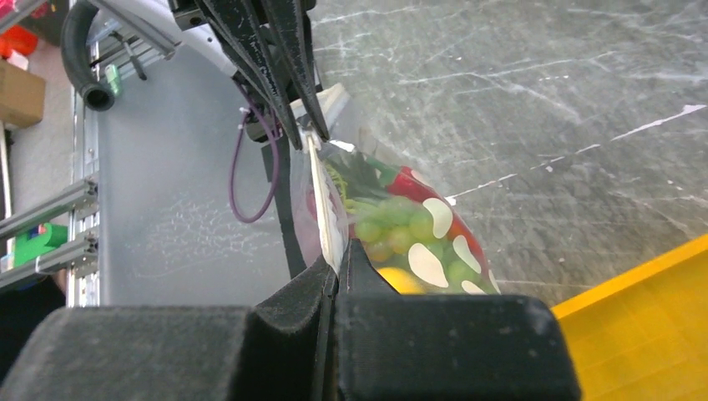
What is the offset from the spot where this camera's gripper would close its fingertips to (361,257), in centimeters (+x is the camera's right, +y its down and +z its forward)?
(0.6, 0.0, -3.6)

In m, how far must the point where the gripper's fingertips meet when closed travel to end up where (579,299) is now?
0.31

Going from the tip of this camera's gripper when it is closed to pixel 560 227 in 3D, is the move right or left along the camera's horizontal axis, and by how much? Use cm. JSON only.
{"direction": "right", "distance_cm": 24.3}

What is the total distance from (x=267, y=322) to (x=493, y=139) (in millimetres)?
487

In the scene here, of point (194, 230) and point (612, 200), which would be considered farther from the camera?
point (194, 230)

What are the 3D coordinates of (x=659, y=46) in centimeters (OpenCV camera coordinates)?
(36.8, -18.7, 44.0)

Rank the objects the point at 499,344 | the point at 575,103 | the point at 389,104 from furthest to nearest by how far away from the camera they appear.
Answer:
the point at 389,104, the point at 575,103, the point at 499,344

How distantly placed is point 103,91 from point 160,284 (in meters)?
0.45

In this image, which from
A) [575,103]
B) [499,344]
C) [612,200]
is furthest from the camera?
[575,103]

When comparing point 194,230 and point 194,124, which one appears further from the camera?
point 194,124

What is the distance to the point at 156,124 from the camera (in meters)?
0.71

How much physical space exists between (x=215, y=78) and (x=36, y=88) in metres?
2.70

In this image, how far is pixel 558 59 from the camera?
1.566 feet

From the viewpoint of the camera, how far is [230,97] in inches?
25.96

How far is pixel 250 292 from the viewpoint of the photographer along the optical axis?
54.2 cm

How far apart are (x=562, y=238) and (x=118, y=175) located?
781mm

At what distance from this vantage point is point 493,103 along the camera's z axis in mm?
493

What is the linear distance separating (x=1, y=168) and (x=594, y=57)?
3.14 m

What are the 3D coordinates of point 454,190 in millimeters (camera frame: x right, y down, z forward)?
(125, -11, 481)

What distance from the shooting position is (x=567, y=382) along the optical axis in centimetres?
3.0

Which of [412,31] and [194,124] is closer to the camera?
[412,31]

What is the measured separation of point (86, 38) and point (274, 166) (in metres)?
0.64

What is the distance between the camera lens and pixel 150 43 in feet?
2.38

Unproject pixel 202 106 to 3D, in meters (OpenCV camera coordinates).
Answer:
(-0.298, -0.174, 0.679)

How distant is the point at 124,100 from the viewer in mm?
767

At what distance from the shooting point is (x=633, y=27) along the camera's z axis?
17.94 inches

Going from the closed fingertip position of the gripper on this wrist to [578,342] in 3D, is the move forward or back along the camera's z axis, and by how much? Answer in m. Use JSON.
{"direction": "forward", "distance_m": 0.242}
